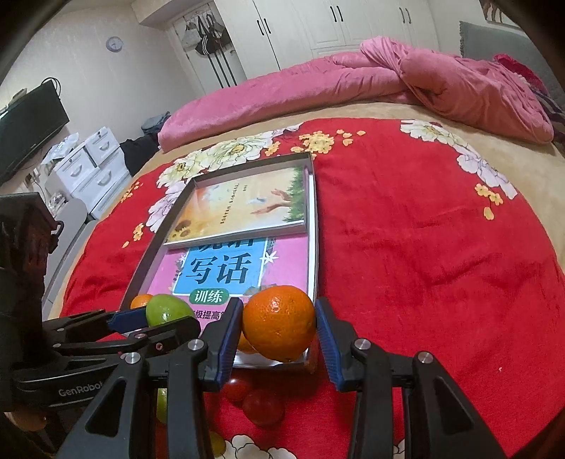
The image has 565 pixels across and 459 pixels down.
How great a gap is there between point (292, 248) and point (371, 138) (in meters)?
0.255

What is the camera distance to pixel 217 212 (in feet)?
1.001

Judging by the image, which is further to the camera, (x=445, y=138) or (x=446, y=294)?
(x=445, y=138)

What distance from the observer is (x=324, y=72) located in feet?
1.792

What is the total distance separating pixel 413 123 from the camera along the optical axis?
1.081ft

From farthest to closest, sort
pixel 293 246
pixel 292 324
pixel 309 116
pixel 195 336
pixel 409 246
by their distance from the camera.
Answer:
pixel 309 116, pixel 293 246, pixel 409 246, pixel 195 336, pixel 292 324

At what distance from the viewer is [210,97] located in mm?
690

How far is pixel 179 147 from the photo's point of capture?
0.703 meters

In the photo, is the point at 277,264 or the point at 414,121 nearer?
the point at 277,264

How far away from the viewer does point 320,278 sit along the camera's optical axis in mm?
198

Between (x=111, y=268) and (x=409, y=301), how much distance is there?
45.3cm

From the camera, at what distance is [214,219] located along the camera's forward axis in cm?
29.4

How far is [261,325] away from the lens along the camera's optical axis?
0.330ft

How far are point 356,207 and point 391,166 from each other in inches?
4.00

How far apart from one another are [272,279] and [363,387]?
0.164m

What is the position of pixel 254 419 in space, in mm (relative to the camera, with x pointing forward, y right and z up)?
(122, -20, -128)

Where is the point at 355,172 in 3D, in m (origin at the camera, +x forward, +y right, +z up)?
(0.282, 0.106, 0.105)

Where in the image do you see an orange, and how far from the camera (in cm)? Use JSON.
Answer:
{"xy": [279, 323], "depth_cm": 9.9}
